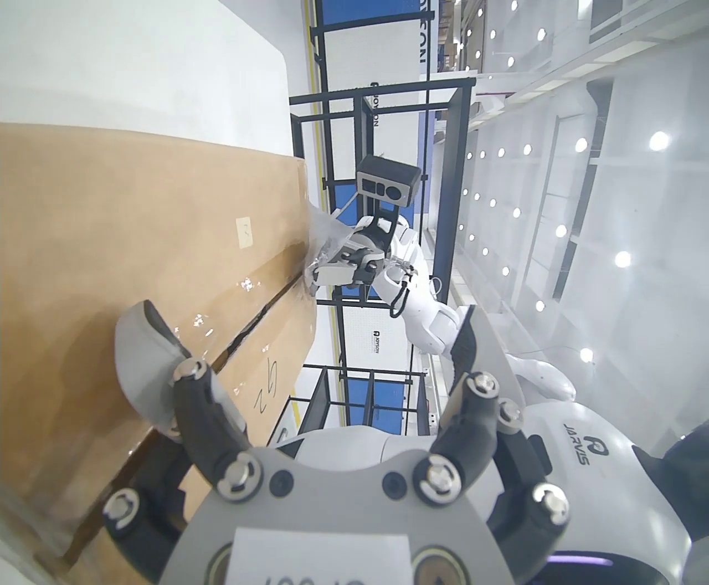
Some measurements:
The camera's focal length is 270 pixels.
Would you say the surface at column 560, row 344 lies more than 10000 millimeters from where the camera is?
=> No.
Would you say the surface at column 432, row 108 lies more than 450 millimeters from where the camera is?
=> Yes.
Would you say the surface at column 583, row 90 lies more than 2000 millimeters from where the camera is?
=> Yes.
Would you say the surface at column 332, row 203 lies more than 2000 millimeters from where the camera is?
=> Yes.
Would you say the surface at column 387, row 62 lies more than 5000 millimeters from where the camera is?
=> No.
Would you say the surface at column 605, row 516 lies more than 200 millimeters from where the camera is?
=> Yes.
